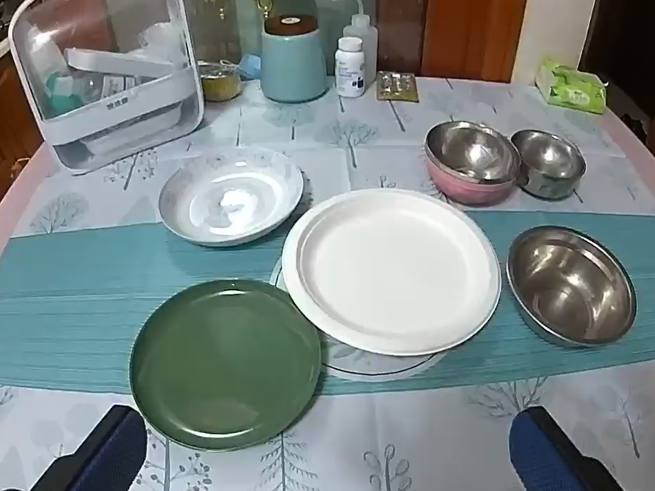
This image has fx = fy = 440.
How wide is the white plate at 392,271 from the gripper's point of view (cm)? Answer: roughly 22.5 cm
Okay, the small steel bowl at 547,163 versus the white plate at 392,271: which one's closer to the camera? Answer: the white plate
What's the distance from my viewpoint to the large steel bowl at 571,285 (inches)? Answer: roughly 16.9 in
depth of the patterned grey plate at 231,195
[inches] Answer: roughly 20.9 in
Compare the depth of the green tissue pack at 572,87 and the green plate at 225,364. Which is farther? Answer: the green tissue pack
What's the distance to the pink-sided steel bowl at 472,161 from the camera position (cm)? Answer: roughly 51.8 cm
